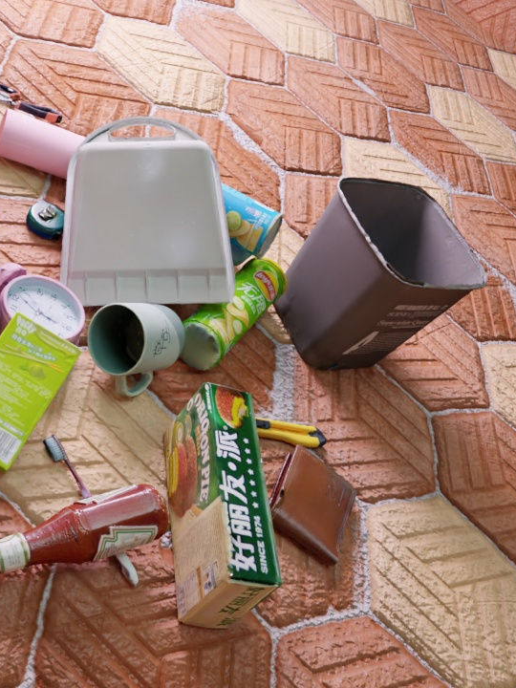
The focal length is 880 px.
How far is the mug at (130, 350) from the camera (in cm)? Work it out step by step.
Opposite edges: (87, 342), (184, 342)
Physical size parallel to the image plane ≈ 11.7 cm
Size in pixels = 184 - 87 = 97 px
Depth = focal length · physical size / size in pixels = 880 · 11.7 / 97 = 106.1 cm
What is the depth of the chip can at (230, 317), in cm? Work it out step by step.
Opposite edges: (275, 261), (182, 361)
Physical size parallel to the image plane ≈ 18.4 cm
Size in pixels = √((275 - 182)² + (361 - 261)²) = 137 px
Depth = focal length · physical size / size in pixels = 880 · 18.4 / 137 = 118.2 cm
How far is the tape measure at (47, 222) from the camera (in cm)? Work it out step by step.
Opposite edges: (44, 200), (44, 239)
Physical size parallel to the image plane ≈ 5.3 cm
Size in pixels = 239 - 200 = 39 px
Depth = focal length · physical size / size in pixels = 880 · 5.3 / 39 = 119.6 cm
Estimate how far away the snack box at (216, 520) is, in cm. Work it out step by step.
Opposite edges: (207, 381), (227, 627)
Physical size parallel to the image plane ≈ 26.5 cm
Size in pixels = √((227 - 207)² + (627 - 381)²) = 247 px
Depth = focal length · physical size / size in pixels = 880 · 26.5 / 247 = 94.4 cm
